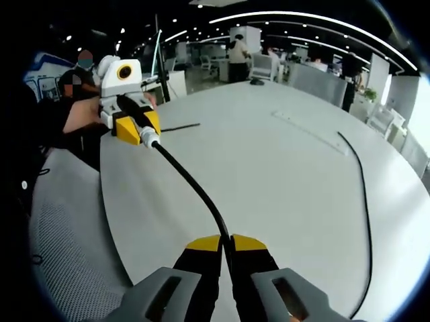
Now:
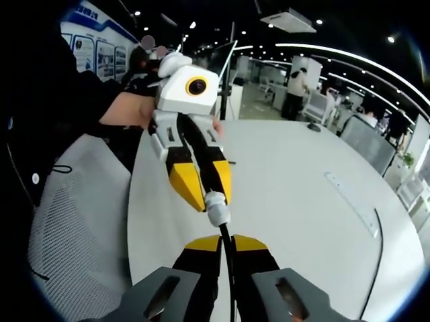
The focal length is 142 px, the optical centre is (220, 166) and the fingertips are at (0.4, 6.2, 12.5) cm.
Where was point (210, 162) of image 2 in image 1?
[142, 113]
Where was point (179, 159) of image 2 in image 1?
[120, 117]
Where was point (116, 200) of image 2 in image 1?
[92, 197]
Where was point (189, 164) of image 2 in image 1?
[126, 117]
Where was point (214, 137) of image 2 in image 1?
[144, 102]
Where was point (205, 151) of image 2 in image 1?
[138, 109]
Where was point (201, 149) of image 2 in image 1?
[135, 109]
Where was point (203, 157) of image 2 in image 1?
[137, 113]
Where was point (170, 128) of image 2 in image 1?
[112, 105]
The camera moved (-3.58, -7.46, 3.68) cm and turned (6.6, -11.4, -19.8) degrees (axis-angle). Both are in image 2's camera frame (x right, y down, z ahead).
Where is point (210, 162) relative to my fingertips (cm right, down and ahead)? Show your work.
Match in image 1: (142, 113)
Lens distortion: too large to triangulate
Estimated depth ≈ 15.7 cm
Right of the camera = (x − centre x) × depth ÷ focal length = (210 − 220) × 15.7 ÷ 142 = -1.1 cm
Down from the camera = (y − centre y) × depth ÷ focal length = (162 − 166) × 15.7 ÷ 142 = -0.4 cm
From the fingertips = (right, down, depth) − fingertips = (-1.1, -0.4, 15.7) − (0.4, 6.2, 12.5) = (-1.5, -6.6, 3.2) cm
Between the fingers? no
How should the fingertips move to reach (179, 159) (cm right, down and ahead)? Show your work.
Match in image 1: (120, 117)
Lens distortion: too large to triangulate
Estimated depth ≈ 14.2 cm
Right of the camera = (x − centre x) × depth ÷ focal length = (179 − 220) × 14.2 ÷ 142 = -4.1 cm
Down from the camera = (y − centre y) × depth ÷ focal length = (159 − 166) × 14.2 ÷ 142 = -0.7 cm
From the fingertips = (right, down, depth) − fingertips = (-4.1, -0.7, 14.2) − (0.4, 6.2, 12.5) = (-4.5, -6.9, 1.7) cm
Between the fingers? no
